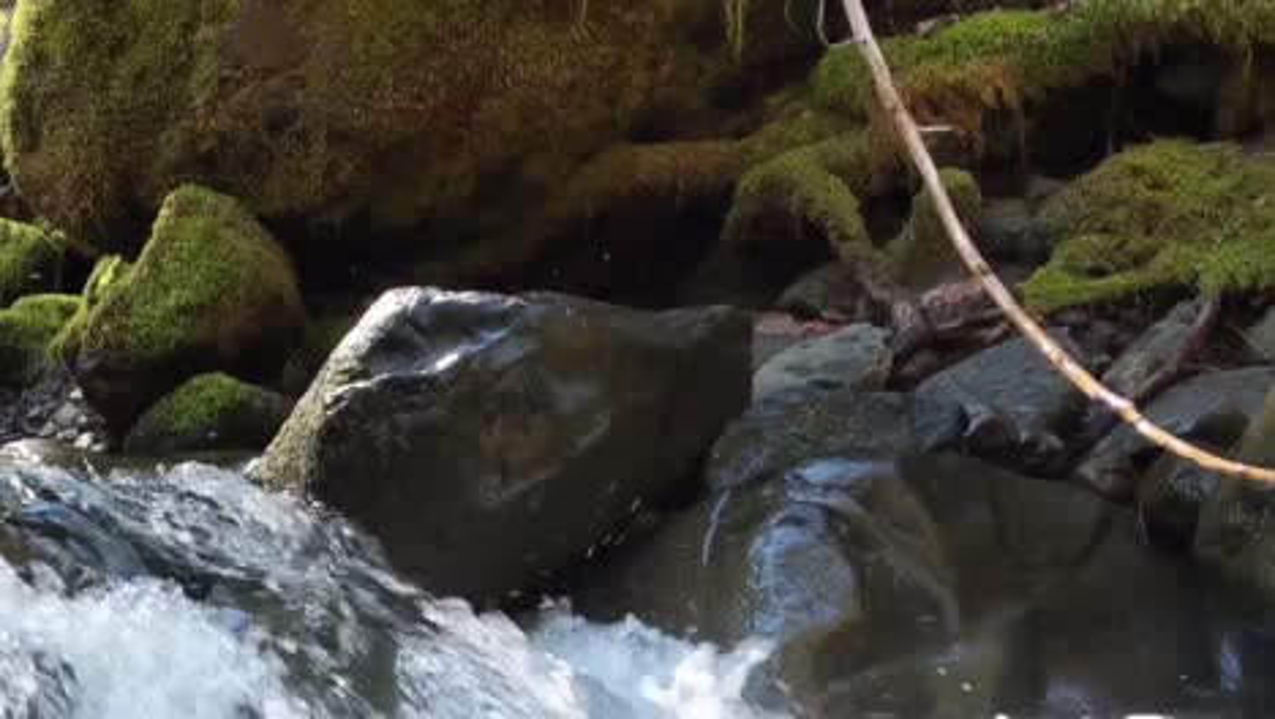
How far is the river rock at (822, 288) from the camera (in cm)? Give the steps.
Endpoints: (778, 296), (869, 308)
True size ≈ 36.0 cm
Size in pixels = sqrt((869 - 778)^2 + (308 - 296)^2) = 92 px
Focal length ≈ 1600 px
Depth = focal length * true size / size in pixels = 1600 * 36.0 / 92 = 626.1 cm
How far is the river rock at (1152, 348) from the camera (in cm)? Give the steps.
Endpoints: (1110, 387), (1200, 299)
True size ≈ 36.9 cm
Size in pixels = sqrt((1200 - 1110)^2 + (387 - 299)^2) = 126 px
Depth = focal length * true size / size in pixels = 1600 * 36.9 / 126 = 468.6 cm
